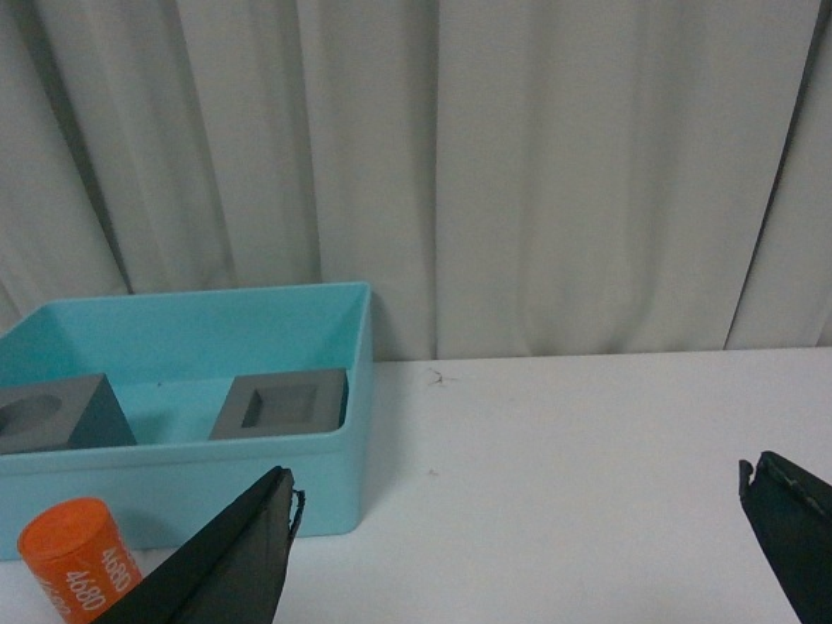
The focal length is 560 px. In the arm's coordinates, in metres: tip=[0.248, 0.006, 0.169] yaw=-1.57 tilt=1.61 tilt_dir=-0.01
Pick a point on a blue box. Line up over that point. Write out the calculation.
Blue box: at (168, 480)
Spot straight below the gripper: below the picture
Gap right in the picture ≈ -0.199 m
Gap up in the picture ≈ 0.204 m
Picture right, in the arm's axes = (cos(yaw), sin(yaw)) = (cos(-1.57), sin(-1.57)) = (0.001, -1.000)
Picture up, in the arm's axes = (-sin(yaw), cos(yaw)) = (1.000, 0.001)
Move = gap right × picture right + gap up × picture up = -0.199 × (0.001, -1.000) + 0.204 × (1.000, 0.001) = (0.204, 0.199) m
Goal = tip + move = (0.248, 0.006) + (0.204, 0.199) = (0.452, 0.205) m
Length of the move = √(0.204² + 0.199²) = 0.285 m
Lined up already (within 0.02 m)? 0.285 ≥ 0.02, so no
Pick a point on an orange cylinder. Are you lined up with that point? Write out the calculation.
Orange cylinder: at (79, 562)
Spot straight below the gripper: below the picture
Gap right in the picture ≈ -0.224 m
Gap up in the picture ≈ 0.143 m
Picture right, in the arm's axes = (cos(yaw), sin(yaw)) = (cos(-1.57), sin(-1.57)) = (0.001, -1.000)
Picture up, in the arm's axes = (-sin(yaw), cos(yaw)) = (1.000, 0.001)
Move = gap right × picture right + gap up × picture up = -0.224 × (0.001, -1.000) + 0.143 × (1.000, 0.001) = (0.143, 0.224) m
Goal = tip + move = (0.248, 0.006) + (0.143, 0.224) = (0.391, 0.230) m
Length of the move = √(0.143² + 0.224²) = 0.266 m
Lined up (within 0.02 m)? 0.266 ≥ 0.02, so no
